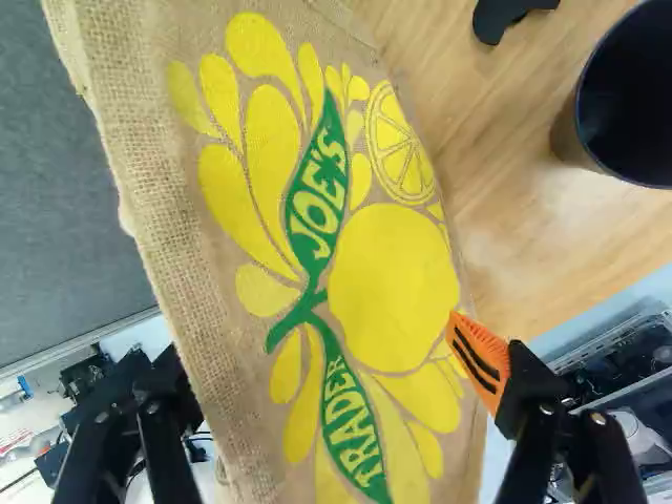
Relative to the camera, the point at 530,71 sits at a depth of 0.245 m.
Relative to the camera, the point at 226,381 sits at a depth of 0.125 m.
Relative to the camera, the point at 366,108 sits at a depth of 0.229 m.
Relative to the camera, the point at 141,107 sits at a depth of 0.105 m.
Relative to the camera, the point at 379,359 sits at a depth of 0.225 m.
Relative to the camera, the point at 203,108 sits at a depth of 0.127 m.
